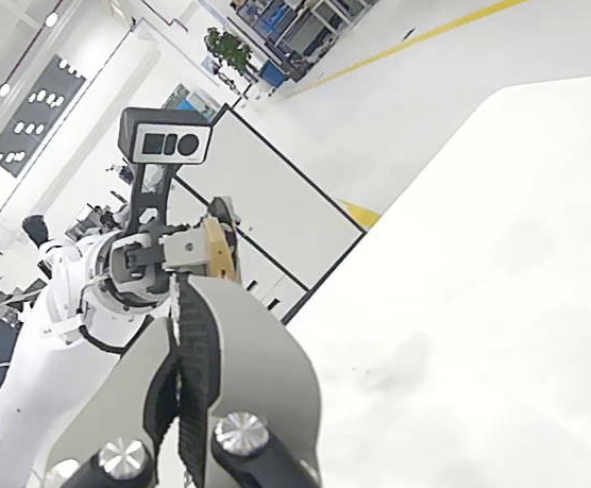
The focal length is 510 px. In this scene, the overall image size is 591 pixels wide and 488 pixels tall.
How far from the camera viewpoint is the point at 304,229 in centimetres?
239.8

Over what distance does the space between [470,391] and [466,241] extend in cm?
18.3

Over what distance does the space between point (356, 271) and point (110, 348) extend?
0.332m

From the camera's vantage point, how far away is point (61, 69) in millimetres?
5982

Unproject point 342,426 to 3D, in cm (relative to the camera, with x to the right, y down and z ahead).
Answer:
(4.6, 16.6, 47.2)

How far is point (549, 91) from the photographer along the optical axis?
610mm

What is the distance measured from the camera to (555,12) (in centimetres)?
265.6

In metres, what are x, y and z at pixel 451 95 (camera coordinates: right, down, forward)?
(0.770, -0.749, 2.980)

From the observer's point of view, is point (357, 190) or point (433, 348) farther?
point (357, 190)

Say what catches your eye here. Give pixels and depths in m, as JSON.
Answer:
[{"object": "far-off lock", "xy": [220, 246], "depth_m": 0.315}]

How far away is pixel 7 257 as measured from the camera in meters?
5.592

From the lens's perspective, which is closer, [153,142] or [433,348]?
[153,142]

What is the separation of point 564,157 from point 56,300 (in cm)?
47.1

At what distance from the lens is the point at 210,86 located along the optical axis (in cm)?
649.2

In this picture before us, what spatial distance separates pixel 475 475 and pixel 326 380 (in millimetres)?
227

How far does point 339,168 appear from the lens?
12.045 ft

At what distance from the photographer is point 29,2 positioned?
5678mm

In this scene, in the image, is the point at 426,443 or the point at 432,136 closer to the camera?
the point at 426,443
